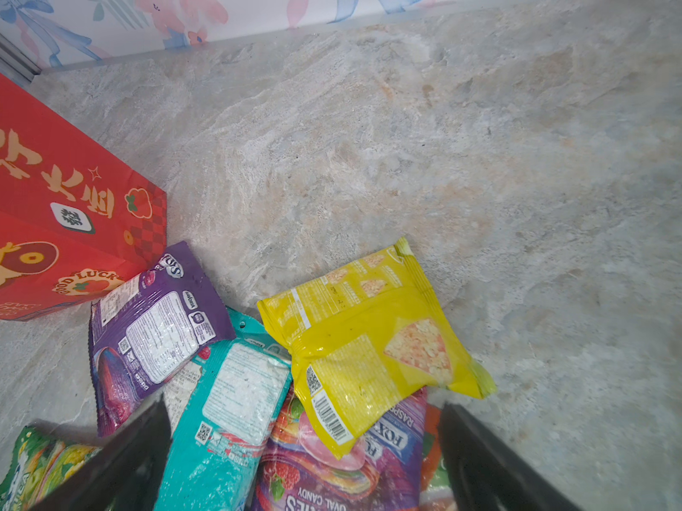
### Are my finger tips less than 0.09 m off from the teal packet located at (235, 403)?
a) No b) Yes
a

### What's the straight-line gap from fingertip to the yellow plastic packet located at (360, 325)?
a) 0.077 m b) 0.112 m
b

